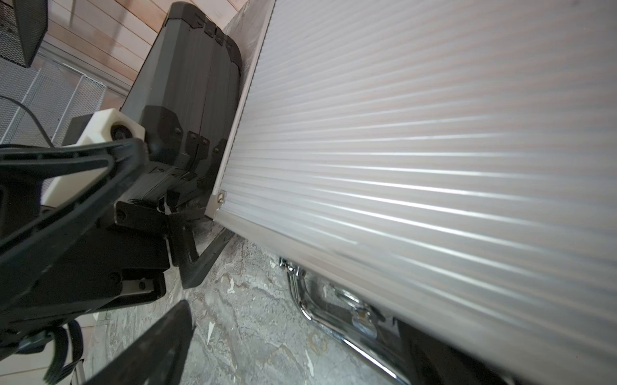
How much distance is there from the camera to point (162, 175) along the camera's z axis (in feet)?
0.77

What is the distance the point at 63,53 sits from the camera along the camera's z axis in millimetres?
562

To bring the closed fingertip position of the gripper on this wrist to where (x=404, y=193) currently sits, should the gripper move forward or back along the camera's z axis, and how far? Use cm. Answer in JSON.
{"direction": "back", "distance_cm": 2.3}

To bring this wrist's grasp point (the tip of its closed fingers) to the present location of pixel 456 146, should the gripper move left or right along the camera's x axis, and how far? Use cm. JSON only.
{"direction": "right", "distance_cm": 4.8}

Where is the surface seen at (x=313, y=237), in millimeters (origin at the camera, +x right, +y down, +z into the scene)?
(8, 19, 91)

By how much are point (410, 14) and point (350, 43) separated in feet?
0.09

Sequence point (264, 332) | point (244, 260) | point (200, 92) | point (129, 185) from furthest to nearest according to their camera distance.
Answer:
point (200, 92) > point (244, 260) > point (264, 332) > point (129, 185)

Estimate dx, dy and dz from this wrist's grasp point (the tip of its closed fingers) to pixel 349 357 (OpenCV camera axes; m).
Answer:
(0.030, 0.040, 0.030)

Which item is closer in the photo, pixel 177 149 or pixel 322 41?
pixel 322 41

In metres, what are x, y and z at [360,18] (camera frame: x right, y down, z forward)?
(0.032, -0.078, 0.104)

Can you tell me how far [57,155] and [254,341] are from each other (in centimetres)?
17.1

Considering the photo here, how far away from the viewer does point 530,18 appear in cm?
6.1

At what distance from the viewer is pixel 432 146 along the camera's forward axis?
0.07 m

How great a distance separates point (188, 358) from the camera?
8.1 cm

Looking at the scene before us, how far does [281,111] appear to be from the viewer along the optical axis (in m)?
0.13

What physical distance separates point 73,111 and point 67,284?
0.66 metres

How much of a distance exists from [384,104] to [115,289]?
18.5cm

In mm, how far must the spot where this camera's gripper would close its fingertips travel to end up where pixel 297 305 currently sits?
65

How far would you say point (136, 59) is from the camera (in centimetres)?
58.5

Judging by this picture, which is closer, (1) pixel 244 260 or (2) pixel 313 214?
(2) pixel 313 214

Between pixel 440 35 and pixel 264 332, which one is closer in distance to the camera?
pixel 440 35

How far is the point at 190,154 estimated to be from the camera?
225 mm

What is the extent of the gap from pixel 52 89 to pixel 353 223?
0.81m

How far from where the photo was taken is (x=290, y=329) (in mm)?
156

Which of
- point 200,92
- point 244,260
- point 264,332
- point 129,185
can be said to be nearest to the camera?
point 129,185

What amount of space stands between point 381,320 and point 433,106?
103mm

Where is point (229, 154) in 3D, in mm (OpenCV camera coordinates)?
(-48, -24, 156)
